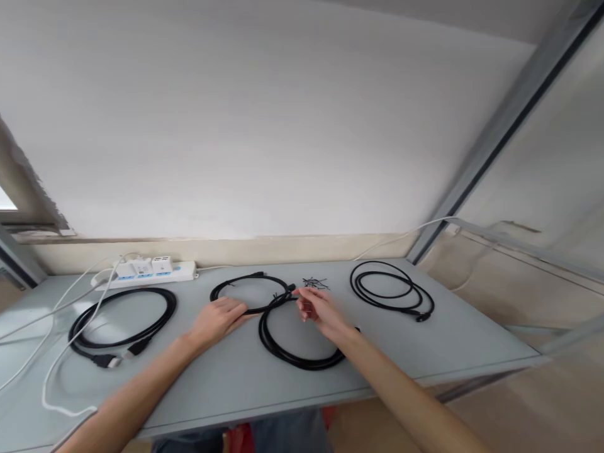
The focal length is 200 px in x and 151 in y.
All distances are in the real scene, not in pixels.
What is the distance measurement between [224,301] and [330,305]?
20.2cm

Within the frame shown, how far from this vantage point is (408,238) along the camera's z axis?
726 millimetres

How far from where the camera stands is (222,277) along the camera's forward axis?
53.5 centimetres

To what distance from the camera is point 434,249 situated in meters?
0.83

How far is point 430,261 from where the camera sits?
85.3cm

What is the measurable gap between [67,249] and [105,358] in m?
0.39

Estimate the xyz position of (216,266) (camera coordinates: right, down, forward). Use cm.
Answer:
(-27.0, 16.6, 59.6)

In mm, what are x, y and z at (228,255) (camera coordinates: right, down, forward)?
(-228, 116, 586)

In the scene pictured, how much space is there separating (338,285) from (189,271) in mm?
416

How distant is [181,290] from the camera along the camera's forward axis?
47.5 cm

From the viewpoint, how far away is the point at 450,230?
78.2 centimetres

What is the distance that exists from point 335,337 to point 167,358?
0.912 feet

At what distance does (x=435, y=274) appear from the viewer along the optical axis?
33.90 inches

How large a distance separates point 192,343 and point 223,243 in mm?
313

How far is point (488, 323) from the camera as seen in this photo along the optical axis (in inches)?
21.02

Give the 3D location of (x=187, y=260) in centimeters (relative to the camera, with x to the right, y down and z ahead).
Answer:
(-34.4, 13.5, 55.3)

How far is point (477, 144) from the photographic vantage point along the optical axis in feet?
1.87
